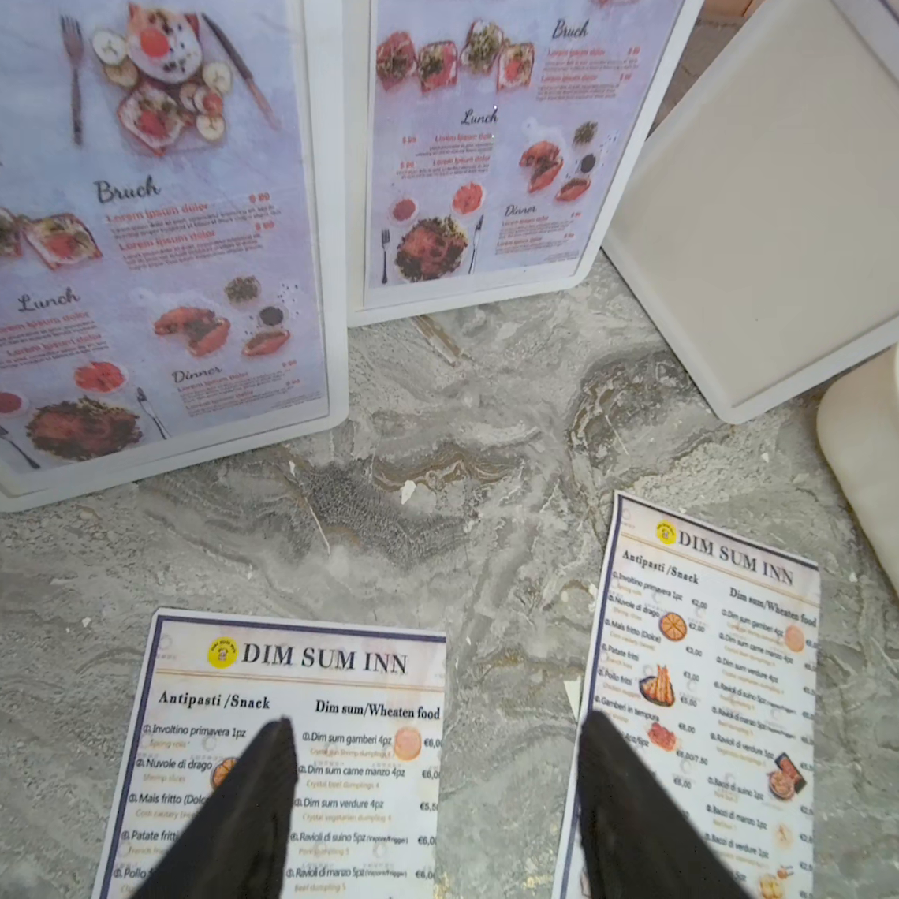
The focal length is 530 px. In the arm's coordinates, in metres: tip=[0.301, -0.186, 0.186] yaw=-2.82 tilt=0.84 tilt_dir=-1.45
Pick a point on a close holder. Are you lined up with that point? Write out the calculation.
Close holder: at (328, 197)
Where the gripper would land if it went straight down: (357, 678)
Offset right in the image ≈ -0.028 m
Offset up in the image ≈ 0.147 m
Image right, in the arm's axes = (cos(yaw), sin(yaw)) = (cos(-2.82), sin(-2.82)) = (-0.949, -0.316)
Image up, in the arm's axes = (-sin(yaw), cos(yaw)) = (0.316, -0.949)
Move = offset right × image right + offset up × image up = -0.028 × (-0.949, -0.316) + 0.147 × (0.316, -0.949) = (0.073, -0.131) m
New position = tip + move = (0.301, -0.186) + (0.073, -0.131) = (0.374, -0.317) m
Distance to move = √(0.073² + (-0.131)²) = 0.150 m
Lined up (within 0.02 m)? 0.150 ≥ 0.02, so no
